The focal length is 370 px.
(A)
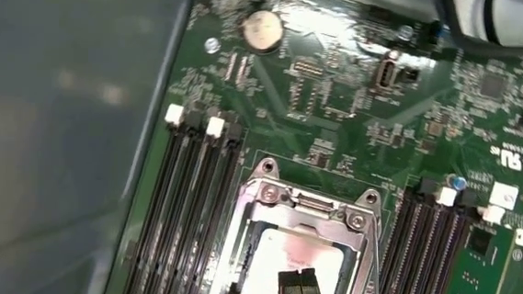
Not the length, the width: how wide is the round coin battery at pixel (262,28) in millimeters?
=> Roughly 21 mm.
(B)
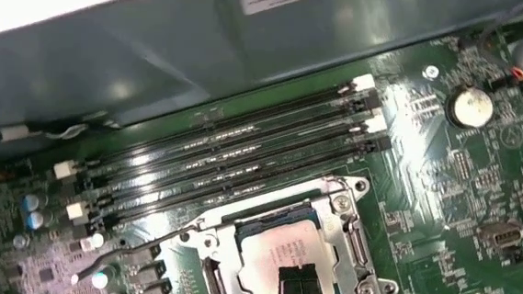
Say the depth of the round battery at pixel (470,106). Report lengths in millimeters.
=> It's about 184 mm away.
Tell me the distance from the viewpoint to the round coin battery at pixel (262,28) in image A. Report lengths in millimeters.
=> The depth is 184 mm.
